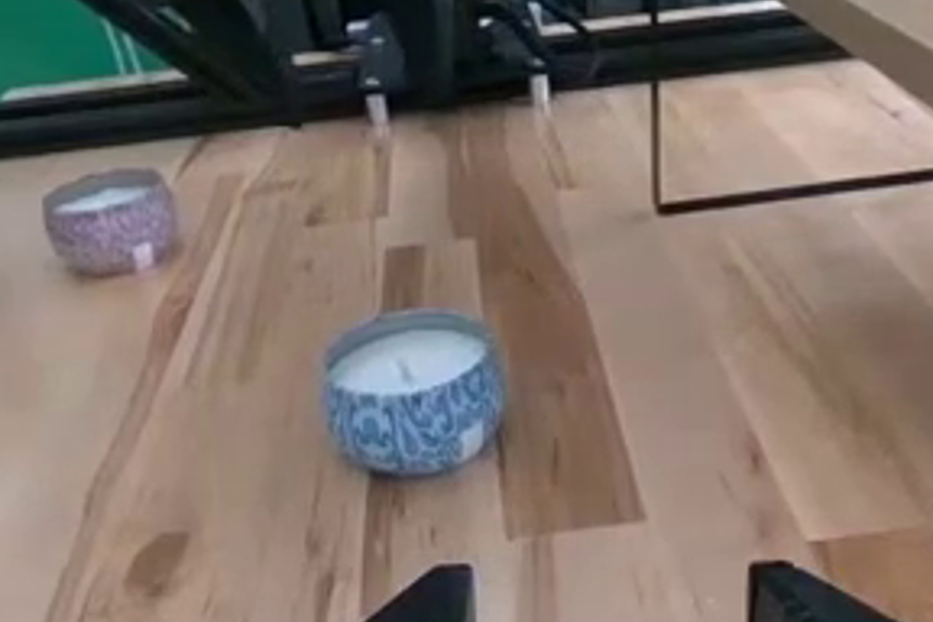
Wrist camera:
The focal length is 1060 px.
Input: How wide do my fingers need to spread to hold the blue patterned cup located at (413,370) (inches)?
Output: ~2.3 in.
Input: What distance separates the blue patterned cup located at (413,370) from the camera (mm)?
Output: ~362 mm.
